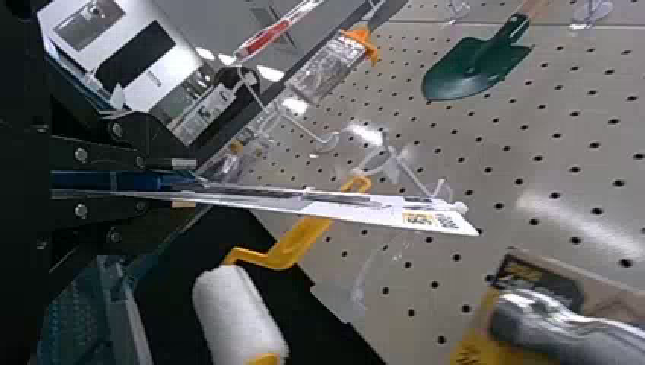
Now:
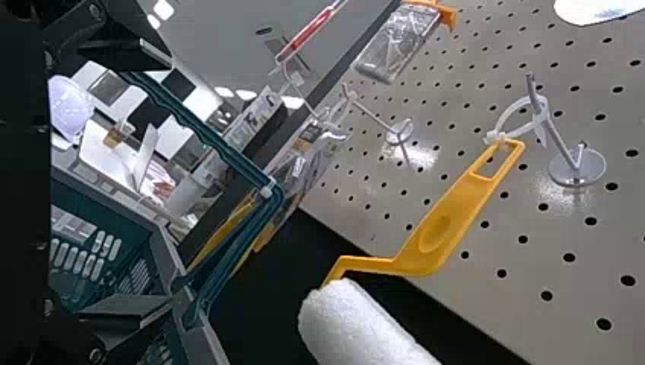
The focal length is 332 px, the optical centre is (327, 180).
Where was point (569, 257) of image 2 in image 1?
[409, 265]
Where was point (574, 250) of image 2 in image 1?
[412, 260]
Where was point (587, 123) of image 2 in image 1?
[450, 164]
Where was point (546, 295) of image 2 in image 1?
[385, 290]
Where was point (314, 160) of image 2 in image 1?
[241, 162]
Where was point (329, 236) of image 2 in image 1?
[257, 223]
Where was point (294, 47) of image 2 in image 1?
[251, 51]
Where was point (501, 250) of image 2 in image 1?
[368, 253]
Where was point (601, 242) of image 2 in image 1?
[429, 256]
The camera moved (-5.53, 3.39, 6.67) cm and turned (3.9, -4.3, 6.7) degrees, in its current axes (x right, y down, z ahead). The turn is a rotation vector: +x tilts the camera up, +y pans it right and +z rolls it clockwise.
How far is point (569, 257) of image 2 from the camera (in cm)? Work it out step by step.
Same point in image 1: (409, 265)
Lens distortion: small
Without the rotation = (409, 265) rotated by (-3.9, 4.3, -6.7) degrees = (449, 280)
Parallax in x = 449 - 569 = -120 px
Pixels from centre = 449 - 327 = 122 px
Depth = (focal length * move right - pixels from centre * move ahead) / parallax = (332 * (-5.53) - 122 * 6.67) / (-120) = (-1835.96 - 813.74) / (-120) = -2649.7 / (-120) = 22.1 cm
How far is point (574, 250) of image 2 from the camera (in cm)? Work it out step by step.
Same point in image 1: (412, 260)
Lens distortion: small
Without the rotation = (412, 260) rotated by (-3.9, 4.3, -6.7) degrees = (451, 274)
Parallax in x = 451 - 574 = -123 px
Pixels from centre = 451 - 327 = 124 px
Depth = (focal length * move right - pixels from centre * move ahead) / parallax = (332 * (-5.53) - 124 * 6.67) / (-123) = (-1835.96 - 827.08) / (-123) = -2663.04 / (-123) = 21.7 cm
